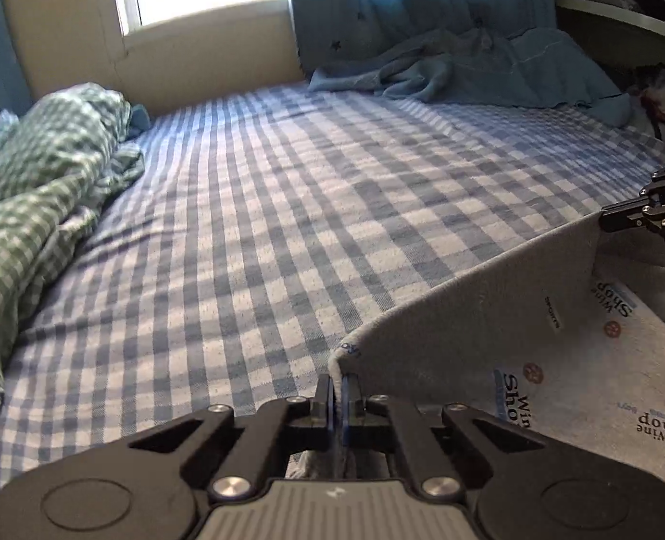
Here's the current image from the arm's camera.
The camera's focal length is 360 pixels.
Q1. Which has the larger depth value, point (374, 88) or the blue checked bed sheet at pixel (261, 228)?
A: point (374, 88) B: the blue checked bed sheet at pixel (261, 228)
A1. A: point (374, 88)

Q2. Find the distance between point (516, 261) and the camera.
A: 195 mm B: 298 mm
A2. A: 195 mm

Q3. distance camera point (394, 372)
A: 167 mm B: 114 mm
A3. A: 167 mm

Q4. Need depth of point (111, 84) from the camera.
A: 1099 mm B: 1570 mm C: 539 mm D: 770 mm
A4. D: 770 mm

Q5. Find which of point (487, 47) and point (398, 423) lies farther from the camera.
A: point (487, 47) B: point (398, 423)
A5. A: point (487, 47)

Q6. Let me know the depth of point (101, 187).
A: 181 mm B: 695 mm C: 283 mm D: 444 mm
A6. D: 444 mm

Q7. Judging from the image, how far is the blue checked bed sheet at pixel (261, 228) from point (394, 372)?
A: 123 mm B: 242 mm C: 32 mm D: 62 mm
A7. B: 242 mm

